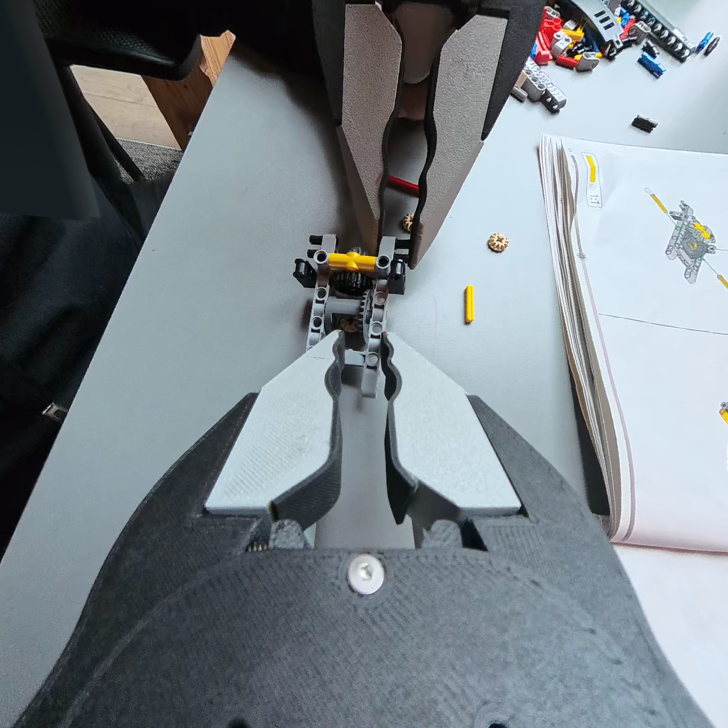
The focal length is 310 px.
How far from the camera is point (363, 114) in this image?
0.14m

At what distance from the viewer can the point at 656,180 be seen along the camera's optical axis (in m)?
0.22

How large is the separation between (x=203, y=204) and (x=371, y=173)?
0.382 ft

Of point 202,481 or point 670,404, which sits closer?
point 202,481

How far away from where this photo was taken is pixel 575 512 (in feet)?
0.21

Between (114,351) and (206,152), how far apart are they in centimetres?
14.4

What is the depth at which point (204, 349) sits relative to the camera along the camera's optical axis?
17.0cm

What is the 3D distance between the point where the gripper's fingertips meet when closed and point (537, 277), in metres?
0.13

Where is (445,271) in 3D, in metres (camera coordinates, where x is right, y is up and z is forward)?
(0.051, 0.058, 0.192)

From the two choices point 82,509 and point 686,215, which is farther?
point 686,215

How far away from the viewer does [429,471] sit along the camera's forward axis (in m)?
0.07

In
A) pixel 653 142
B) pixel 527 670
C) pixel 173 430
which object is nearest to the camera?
pixel 527 670

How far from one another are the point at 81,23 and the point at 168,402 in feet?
1.06

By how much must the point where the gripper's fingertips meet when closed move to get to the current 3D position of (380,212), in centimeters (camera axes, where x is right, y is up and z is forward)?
(0.8, 6.2, 0.0)

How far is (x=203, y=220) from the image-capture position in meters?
0.19

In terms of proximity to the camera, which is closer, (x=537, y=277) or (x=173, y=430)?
(x=173, y=430)

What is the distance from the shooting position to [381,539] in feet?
0.49

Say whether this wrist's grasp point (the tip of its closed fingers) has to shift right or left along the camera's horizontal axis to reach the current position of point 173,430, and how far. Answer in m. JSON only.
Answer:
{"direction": "left", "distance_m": 0.098}

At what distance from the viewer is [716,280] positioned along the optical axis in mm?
197

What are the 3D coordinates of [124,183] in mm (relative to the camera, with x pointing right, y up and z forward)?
(-258, 194, 329)

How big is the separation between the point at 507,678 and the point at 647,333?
21.0 cm

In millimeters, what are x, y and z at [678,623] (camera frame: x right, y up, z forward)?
(147, -121, 143)

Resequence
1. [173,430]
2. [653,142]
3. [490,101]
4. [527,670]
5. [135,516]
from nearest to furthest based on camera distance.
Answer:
[527,670] < [135,516] < [490,101] < [173,430] < [653,142]

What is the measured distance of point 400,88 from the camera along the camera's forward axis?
5.35 inches

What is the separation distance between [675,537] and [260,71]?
0.38 meters

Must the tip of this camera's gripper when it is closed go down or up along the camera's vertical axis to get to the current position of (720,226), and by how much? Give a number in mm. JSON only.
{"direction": "up", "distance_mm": 81}
